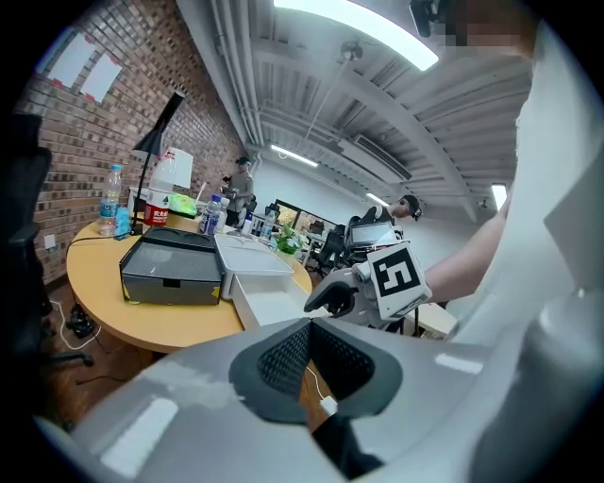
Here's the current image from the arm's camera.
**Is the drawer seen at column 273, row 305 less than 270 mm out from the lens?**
no

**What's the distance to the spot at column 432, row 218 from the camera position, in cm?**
316.0 cm

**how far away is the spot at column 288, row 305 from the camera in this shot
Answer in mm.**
363 mm

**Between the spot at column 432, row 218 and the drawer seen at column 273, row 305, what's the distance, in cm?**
466.7 cm

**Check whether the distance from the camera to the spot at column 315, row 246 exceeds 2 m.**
yes

